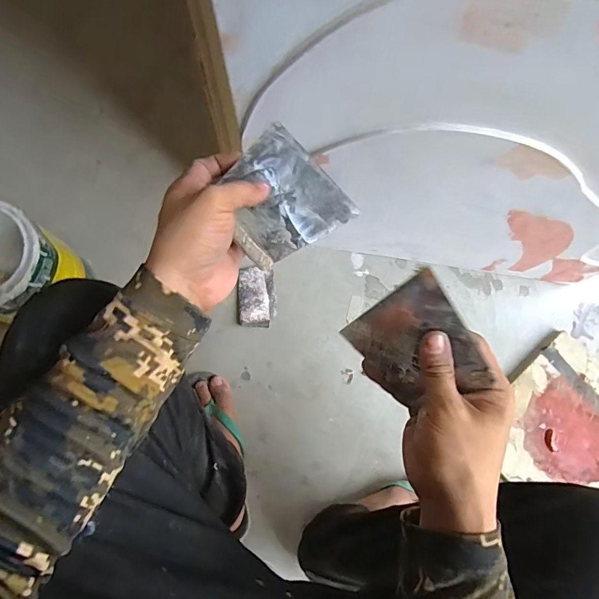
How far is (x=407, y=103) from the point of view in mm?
428

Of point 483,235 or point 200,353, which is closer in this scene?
point 483,235

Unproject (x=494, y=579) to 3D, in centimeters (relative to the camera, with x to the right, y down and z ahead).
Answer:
(13.0, 18.7, 27.0)

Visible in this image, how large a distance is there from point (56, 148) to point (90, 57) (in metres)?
0.308

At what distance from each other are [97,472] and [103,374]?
0.072 m

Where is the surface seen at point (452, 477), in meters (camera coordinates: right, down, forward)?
(0.105, 0.123, 0.278)

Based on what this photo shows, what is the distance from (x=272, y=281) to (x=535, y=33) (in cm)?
54.6

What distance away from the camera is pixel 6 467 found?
25.7cm

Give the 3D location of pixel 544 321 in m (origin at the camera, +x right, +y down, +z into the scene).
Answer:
(0.475, 0.042, 0.785)

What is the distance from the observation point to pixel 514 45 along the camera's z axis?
1.125ft

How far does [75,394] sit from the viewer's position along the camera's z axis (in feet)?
0.902

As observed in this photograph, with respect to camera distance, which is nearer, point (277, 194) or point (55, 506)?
point (55, 506)

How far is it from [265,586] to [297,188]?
352 mm

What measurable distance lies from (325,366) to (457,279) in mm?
319

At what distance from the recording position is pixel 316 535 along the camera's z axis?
0.633 m

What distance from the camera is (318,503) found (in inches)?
27.54

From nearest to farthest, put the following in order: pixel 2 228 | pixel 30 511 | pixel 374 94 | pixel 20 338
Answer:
pixel 30 511
pixel 20 338
pixel 374 94
pixel 2 228

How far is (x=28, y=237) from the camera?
583 millimetres

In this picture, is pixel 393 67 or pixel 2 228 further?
pixel 2 228

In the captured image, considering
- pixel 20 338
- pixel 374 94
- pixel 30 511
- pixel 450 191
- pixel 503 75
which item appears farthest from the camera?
pixel 450 191

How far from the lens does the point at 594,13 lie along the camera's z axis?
31.1 centimetres

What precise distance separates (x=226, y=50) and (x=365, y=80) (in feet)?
0.469

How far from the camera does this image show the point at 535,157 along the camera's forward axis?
0.469 m
